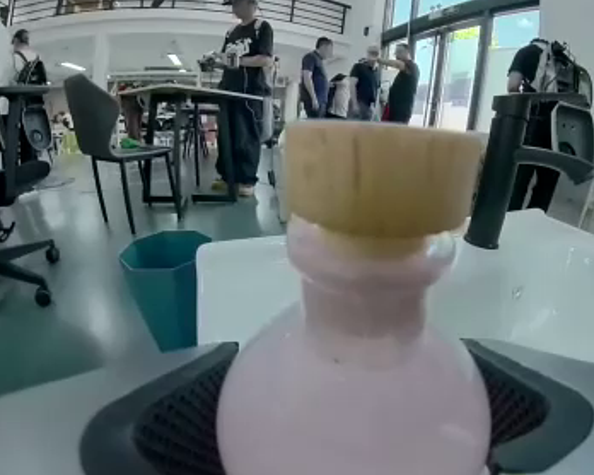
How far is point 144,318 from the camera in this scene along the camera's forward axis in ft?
2.029

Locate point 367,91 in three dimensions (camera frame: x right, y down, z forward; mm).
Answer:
(811, -1806, 2784)

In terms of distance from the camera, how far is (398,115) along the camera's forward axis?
278.2 cm

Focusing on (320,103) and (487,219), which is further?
(320,103)

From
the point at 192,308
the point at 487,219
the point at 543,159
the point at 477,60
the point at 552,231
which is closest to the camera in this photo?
the point at 543,159

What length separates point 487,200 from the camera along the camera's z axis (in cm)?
24.1

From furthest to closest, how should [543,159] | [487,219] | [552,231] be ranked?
[552,231] → [487,219] → [543,159]

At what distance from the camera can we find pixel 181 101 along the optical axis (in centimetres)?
134.9

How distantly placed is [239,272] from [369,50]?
3542mm

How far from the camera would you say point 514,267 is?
237 mm

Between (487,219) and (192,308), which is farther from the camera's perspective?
(192,308)

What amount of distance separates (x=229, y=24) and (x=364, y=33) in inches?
108.73

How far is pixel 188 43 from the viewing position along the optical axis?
459.6 centimetres

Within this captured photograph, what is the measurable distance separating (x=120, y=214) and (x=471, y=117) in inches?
157.54

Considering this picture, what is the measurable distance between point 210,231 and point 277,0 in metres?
5.638

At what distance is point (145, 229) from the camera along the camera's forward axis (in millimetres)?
1422

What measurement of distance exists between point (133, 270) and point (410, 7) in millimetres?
5587

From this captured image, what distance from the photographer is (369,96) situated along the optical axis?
9.215 feet

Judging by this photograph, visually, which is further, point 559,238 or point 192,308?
point 192,308

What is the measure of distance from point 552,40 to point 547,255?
3002mm

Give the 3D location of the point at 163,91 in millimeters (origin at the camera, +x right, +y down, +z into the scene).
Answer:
(-749, -756, 1238)

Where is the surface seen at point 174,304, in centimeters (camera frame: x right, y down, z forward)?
(-28.7, 15.7, 59.3)

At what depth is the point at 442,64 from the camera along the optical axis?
3033mm
